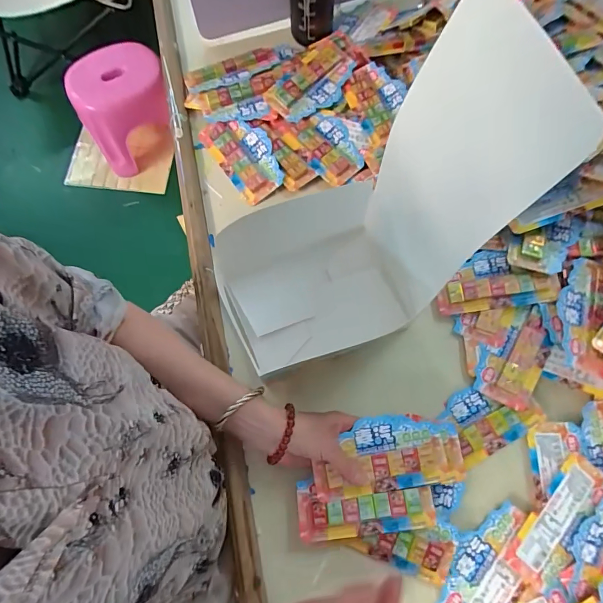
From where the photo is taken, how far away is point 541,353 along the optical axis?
0.438 meters

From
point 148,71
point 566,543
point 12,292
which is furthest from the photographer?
point 148,71

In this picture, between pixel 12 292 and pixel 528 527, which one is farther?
pixel 528 527

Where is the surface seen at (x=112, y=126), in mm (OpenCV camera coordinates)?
(-564, -516, 1226)

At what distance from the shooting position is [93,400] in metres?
0.239

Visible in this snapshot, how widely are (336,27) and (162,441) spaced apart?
678mm

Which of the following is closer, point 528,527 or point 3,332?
point 3,332

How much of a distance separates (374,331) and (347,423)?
0.396 ft

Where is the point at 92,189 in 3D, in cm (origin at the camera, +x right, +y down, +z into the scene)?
(-70.9, -37.0, 137.3)

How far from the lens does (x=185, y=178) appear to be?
0.551 meters

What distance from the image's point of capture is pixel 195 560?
0.347 meters

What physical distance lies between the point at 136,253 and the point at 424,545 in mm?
1306

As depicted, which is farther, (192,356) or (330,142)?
(330,142)

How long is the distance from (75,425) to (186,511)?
131 mm

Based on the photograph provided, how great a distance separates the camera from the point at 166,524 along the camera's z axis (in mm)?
267

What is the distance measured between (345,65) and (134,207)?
97.2cm

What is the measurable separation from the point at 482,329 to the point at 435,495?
21.0cm

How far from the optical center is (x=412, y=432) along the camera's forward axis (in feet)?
1.325

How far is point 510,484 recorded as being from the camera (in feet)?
1.328

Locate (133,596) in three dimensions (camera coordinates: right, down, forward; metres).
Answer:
(-0.105, 0.186, 0.225)

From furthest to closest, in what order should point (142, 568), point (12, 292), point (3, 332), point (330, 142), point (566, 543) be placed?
point (330, 142) > point (566, 543) > point (12, 292) > point (142, 568) > point (3, 332)

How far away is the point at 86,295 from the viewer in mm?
344

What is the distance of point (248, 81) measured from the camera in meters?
0.604
